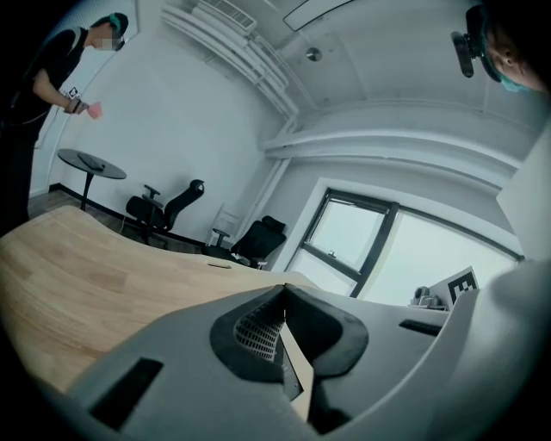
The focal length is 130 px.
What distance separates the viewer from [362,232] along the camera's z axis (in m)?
1.415

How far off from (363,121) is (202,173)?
2.413 metres

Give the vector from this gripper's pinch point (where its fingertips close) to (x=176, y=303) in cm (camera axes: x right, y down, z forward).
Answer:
(-27.1, 16.2, 14.3)

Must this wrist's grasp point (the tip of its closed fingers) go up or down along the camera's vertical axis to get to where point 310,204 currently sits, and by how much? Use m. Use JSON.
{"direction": "up", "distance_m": 0.275}

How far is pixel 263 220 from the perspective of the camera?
182.8 centimetres

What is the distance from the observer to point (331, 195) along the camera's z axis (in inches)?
71.70

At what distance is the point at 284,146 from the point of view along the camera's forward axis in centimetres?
198.6

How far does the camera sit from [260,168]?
2315 mm

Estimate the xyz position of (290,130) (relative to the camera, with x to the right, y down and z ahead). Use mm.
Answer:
(209, -1604, 2040)

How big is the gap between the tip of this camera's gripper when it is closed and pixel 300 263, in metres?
1.818

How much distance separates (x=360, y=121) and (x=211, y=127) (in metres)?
2.134

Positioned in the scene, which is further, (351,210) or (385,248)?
(351,210)

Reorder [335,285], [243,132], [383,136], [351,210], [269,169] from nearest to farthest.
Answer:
1. [383,136]
2. [335,285]
3. [351,210]
4. [243,132]
5. [269,169]

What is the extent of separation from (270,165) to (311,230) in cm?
147.4

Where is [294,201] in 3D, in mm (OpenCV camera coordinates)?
(222, -273, 1873)

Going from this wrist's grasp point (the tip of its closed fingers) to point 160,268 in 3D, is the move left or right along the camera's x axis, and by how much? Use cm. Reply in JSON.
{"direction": "left", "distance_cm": 38.6}

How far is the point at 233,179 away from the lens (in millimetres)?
2089

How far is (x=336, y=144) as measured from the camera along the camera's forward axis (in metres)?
1.268

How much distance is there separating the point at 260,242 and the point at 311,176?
1.182 meters

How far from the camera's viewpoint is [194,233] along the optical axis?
1.924 metres

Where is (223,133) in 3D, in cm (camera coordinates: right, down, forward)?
(-86.5, -137.2, 172.4)

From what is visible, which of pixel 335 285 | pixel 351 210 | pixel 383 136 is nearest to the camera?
pixel 383 136

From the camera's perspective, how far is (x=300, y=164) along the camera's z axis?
2.067 metres

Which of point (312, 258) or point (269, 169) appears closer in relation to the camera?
point (312, 258)

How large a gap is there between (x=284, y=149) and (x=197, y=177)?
1.422 m

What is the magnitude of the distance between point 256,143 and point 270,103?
885mm

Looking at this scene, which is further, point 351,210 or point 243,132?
point 243,132
